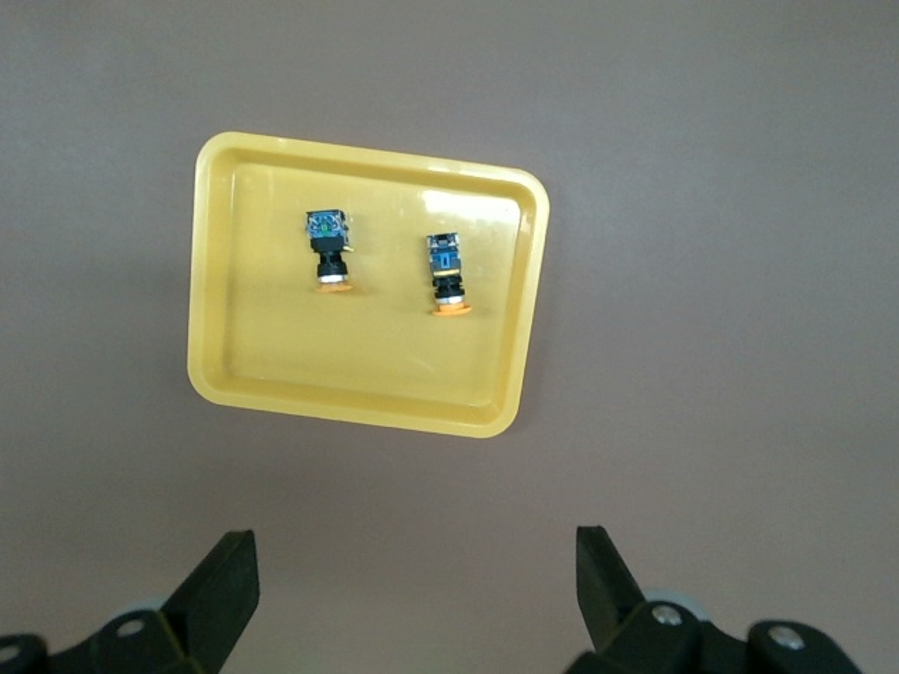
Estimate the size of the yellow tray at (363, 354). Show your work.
True span ≈ 33.2 cm
Edges: (192, 264), (532, 307)
Apparent span = √((532 - 192)² + (307 - 264)²) = 343 px
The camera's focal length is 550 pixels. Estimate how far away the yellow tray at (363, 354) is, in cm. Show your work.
Distance = focal length · true span / apparent span = 550 · 33.2 / 343 = 53.2 cm
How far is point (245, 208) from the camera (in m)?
0.538
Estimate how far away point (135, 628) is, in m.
0.102
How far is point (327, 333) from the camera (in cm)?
56.1
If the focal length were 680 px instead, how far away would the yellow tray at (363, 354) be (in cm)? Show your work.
Distance = focal length · true span / apparent span = 680 · 33.2 / 343 = 65.8 cm
